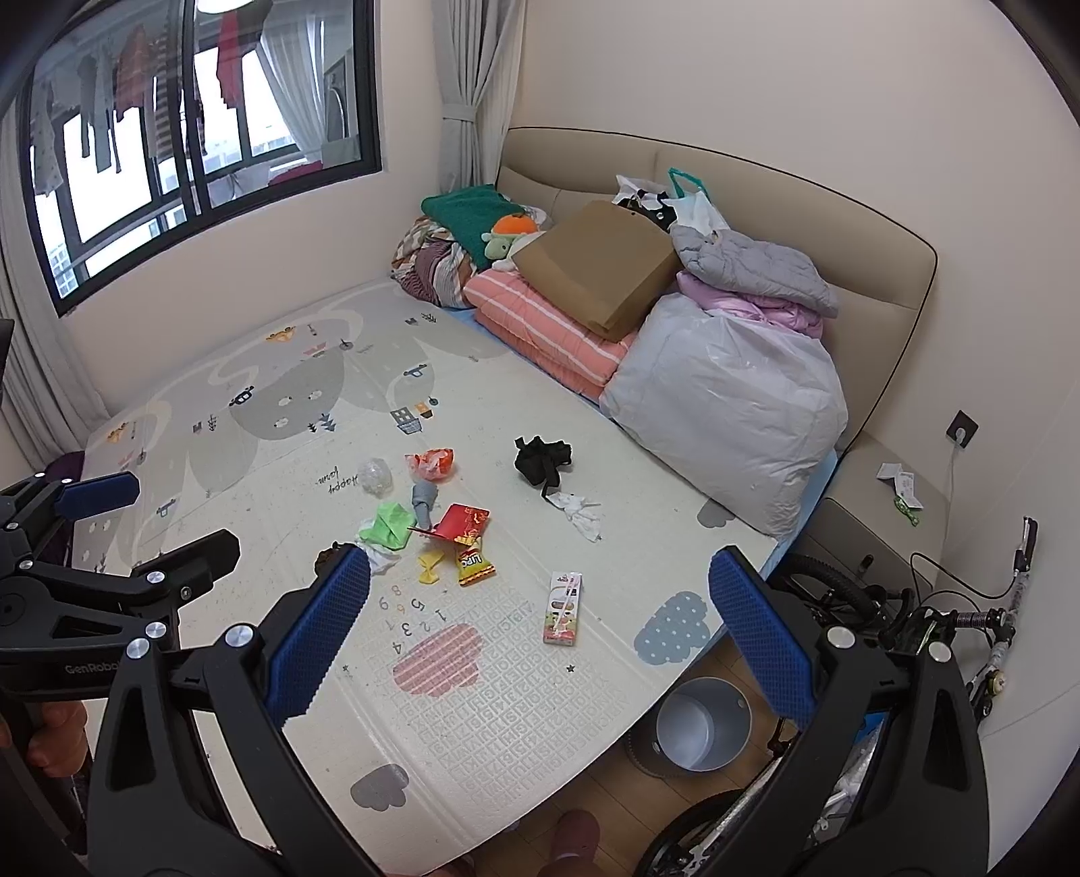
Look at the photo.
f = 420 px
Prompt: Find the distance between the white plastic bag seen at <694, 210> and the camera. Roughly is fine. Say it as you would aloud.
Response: ninety-two centimetres

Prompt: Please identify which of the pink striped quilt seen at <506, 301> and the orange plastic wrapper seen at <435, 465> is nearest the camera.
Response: the orange plastic wrapper

